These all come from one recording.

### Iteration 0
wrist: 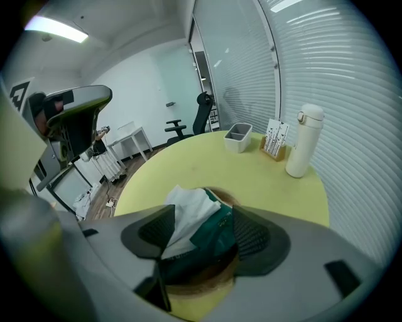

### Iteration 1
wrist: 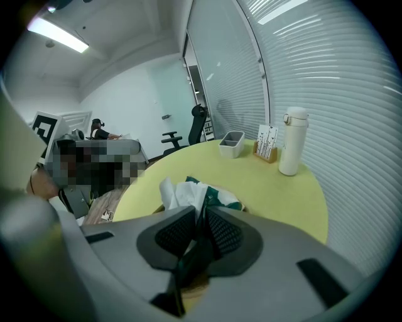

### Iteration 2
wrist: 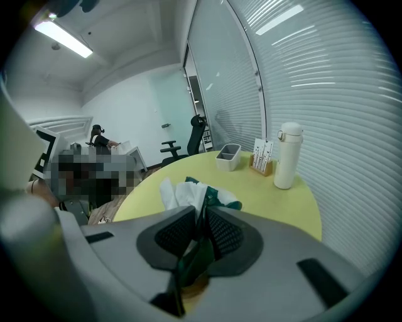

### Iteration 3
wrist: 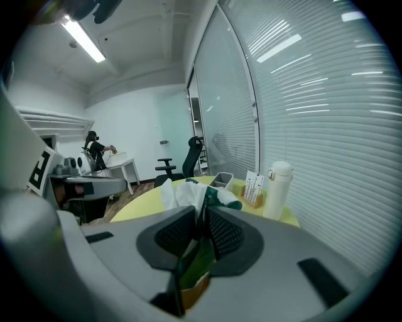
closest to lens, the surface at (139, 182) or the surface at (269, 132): The surface at (269, 132).
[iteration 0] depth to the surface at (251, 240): 52 mm.
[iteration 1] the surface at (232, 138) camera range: 477 mm.
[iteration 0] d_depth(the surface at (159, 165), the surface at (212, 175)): 118 mm.
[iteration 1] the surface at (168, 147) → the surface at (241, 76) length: 2024 mm.
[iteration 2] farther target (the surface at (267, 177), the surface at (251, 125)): The surface at (251, 125).
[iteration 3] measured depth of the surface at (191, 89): 2012 mm.
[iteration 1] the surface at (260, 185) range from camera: 250 mm.
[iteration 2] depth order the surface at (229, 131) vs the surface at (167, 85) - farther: The surface at (167, 85).
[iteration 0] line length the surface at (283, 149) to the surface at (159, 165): 515 mm.
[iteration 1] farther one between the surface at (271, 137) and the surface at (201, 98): The surface at (201, 98).
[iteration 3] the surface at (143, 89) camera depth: 1740 mm.
